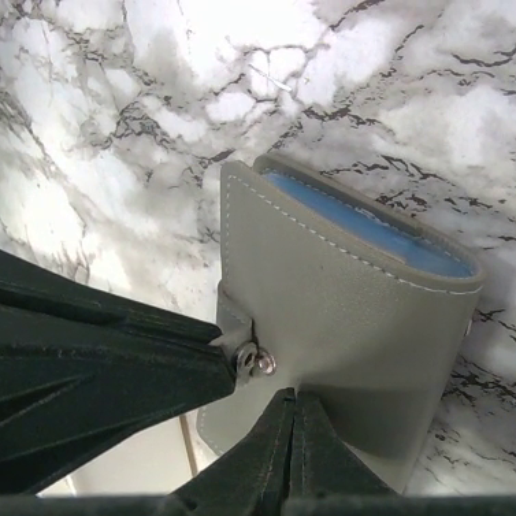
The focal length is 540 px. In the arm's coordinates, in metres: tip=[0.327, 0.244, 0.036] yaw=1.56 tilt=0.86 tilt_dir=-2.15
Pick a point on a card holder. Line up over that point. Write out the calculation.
Card holder: at (359, 297)
Spot straight below the gripper: (359, 370)
Offset right in the picture ≈ 0.021 m
Offset up in the picture ≈ 0.037 m
Picture right, in the arm's axes = (cos(yaw), sin(yaw)) = (cos(1.56), sin(1.56)) = (0.011, 1.000)
Picture up, in the arm's axes = (-sin(yaw), cos(yaw)) = (-1.000, 0.011)
Move = offset right × picture right + offset up × picture up = 0.021 × (0.011, 1.000) + 0.037 × (-1.000, 0.011) = (-0.037, 0.021) m
Target = tip + move = (0.327, 0.244) + (-0.037, 0.021) = (0.290, 0.265) m
Length of the move = √((-0.037)² + 0.021²) = 0.043 m
Lined up before moving (within 0.02 m)? 0.043 ≥ 0.02, so no
